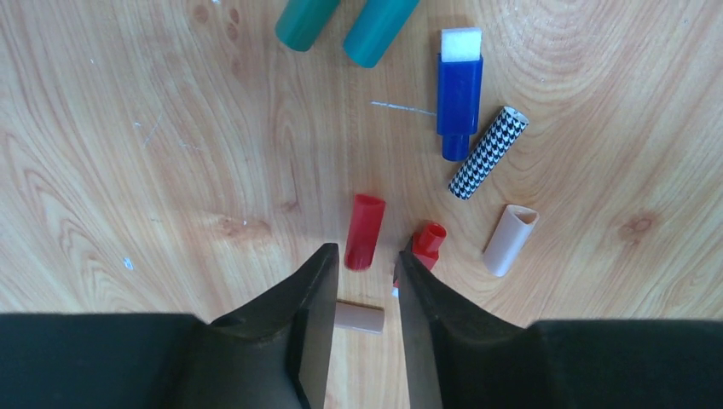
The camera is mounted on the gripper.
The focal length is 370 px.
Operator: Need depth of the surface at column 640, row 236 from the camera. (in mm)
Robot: Somewhere near 146 millimeters.
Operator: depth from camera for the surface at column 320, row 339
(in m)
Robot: The camera is 0.101 meters from the surface at column 320, row 339.
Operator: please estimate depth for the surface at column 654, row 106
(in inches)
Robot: 4.6 inches, roughly.
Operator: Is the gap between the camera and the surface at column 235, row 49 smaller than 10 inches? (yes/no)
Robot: Yes.
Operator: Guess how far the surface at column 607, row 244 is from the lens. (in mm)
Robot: Maybe 151 millimeters.
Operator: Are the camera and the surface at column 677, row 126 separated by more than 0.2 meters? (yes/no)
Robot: No.
